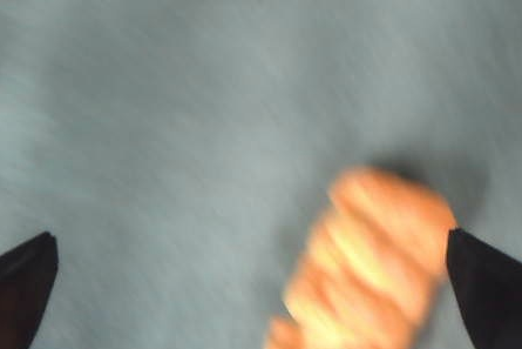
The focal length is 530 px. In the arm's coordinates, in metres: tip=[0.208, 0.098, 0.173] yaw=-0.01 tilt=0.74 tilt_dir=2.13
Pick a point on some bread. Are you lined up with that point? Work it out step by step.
Bread: pixel (365, 281)
Going straight down, the gripper lands at: (374, 250)
Gap right in the image ~ -0.005 m
Gap up in the image ~ -0.013 m
Image right, in the arm's axes = (cos(yaw), sin(yaw)) = (cos(-0.01), sin(-0.01)) = (1.000, -0.010)
Image up, in the arm's axes = (-sin(yaw), cos(yaw)) = (0.010, 1.000)
Move = gap right * image right + gap up * image up = -0.005 * (1.000, -0.010) + (-0.013) * (0.010, 1.000) = (-0.005, -0.013) m
Goal = tip + move = (0.208, 0.098) + (-0.005, -0.013) = (0.203, 0.085) m
Length of the move = sqrt((-0.005)**2 + (-0.013)**2) = 0.014 m
Lined up (within 0.02 m)? 0.014 < 0.02, so yes
